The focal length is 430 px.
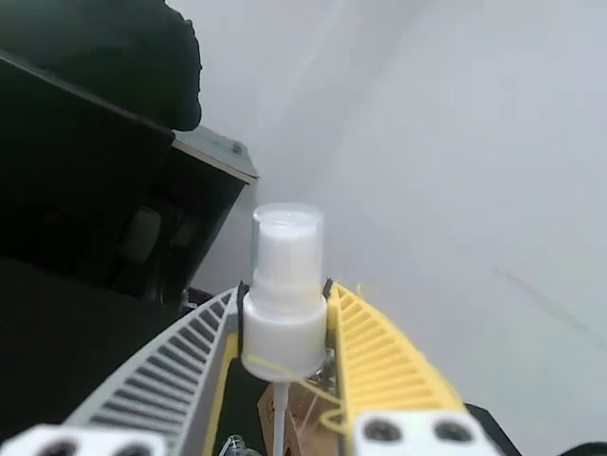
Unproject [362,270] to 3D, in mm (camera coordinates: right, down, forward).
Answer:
(168, 115, 1021)

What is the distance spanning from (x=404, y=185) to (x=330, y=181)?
9.84 inches

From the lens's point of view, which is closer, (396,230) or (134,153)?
(134,153)

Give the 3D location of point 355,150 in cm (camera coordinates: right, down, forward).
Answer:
(16.1, -18.0, 109.5)

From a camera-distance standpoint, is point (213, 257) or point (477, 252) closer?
point (477, 252)

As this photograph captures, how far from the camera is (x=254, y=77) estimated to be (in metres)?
1.202

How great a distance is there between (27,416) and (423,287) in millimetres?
700

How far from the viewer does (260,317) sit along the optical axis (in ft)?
0.391

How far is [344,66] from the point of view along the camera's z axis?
1.161 metres

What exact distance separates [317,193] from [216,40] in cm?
48.3

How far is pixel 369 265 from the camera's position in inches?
39.54

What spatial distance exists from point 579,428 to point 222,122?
104.9 centimetres

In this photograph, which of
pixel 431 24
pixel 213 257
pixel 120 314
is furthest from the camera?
pixel 213 257

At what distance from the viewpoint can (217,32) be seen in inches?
44.67

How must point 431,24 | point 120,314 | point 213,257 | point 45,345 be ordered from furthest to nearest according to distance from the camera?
1. point 213,257
2. point 431,24
3. point 120,314
4. point 45,345

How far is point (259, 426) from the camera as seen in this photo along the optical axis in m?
0.502

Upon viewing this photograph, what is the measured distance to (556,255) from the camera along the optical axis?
65.6 centimetres

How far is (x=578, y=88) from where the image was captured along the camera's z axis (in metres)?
0.672

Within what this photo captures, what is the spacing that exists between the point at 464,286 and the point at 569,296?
0.182m

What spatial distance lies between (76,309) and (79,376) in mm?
116

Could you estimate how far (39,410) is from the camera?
0.372 m

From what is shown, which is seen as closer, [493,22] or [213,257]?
[493,22]

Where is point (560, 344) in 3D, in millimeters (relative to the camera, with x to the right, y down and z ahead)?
(388, 177, 626)
